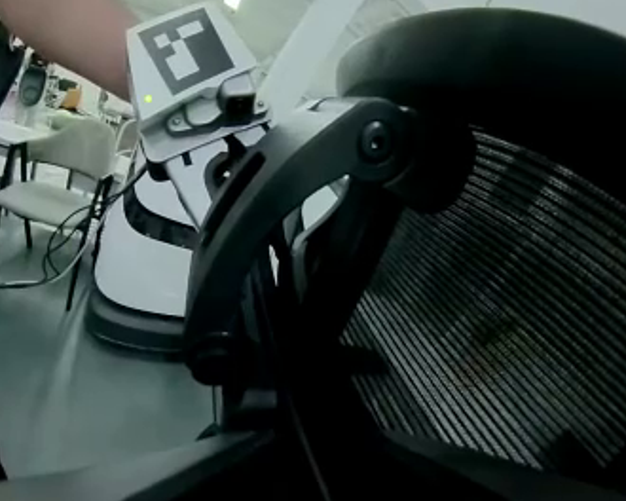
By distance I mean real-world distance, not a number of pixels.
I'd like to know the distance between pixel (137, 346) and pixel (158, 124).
118.4 centimeters.
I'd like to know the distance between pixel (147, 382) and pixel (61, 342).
42.2 centimeters.
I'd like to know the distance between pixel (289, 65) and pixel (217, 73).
167.4 centimeters.
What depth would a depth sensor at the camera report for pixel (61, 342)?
95.2 centimeters.
